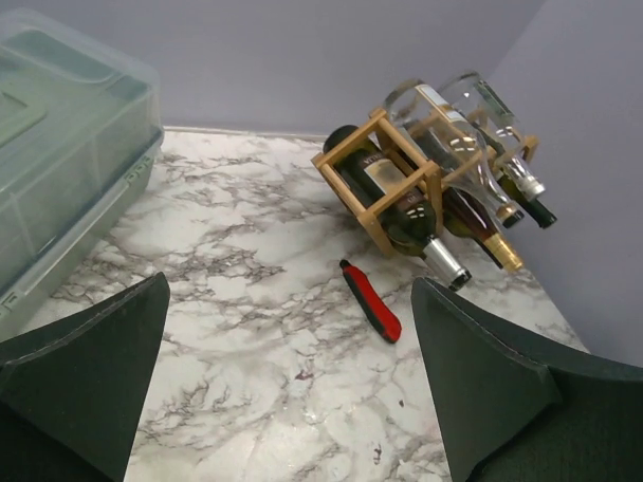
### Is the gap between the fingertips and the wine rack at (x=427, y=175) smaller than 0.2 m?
No.

